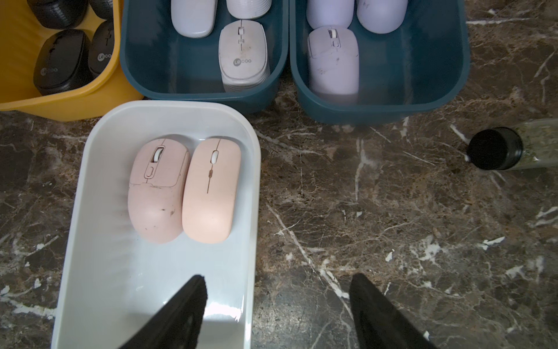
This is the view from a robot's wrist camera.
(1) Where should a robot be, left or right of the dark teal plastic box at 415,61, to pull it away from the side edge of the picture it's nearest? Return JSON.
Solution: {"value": "left"}
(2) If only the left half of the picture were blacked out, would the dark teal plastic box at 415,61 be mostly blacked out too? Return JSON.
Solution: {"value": "no"}
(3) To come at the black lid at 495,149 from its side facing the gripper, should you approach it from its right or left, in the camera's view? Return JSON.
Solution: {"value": "left"}
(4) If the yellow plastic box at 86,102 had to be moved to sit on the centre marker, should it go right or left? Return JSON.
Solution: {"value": "right"}
